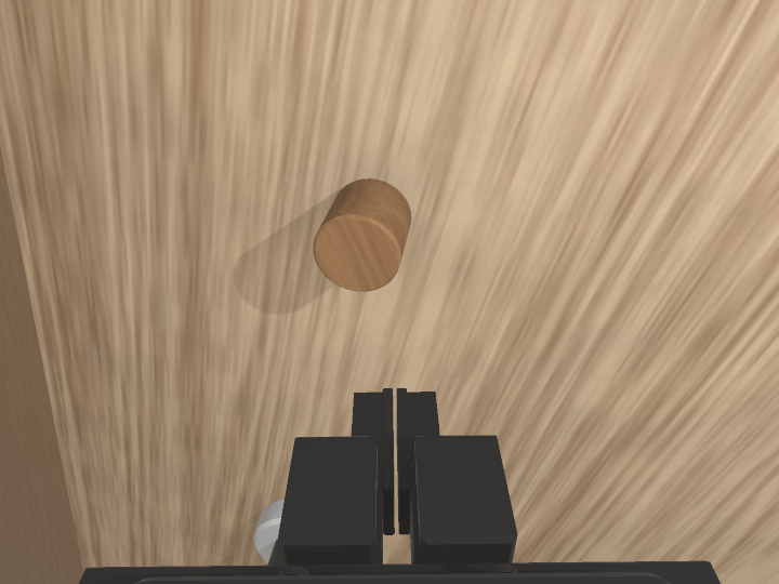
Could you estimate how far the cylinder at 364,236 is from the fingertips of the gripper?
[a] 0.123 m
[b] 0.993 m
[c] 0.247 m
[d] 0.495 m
a

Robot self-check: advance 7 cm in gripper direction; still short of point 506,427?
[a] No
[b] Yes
b

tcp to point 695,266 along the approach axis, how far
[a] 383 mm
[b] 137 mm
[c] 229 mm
b

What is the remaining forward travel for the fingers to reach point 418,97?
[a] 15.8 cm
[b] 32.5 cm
a

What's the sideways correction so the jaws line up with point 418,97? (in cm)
right by 1.2 cm

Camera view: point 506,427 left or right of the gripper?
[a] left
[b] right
b

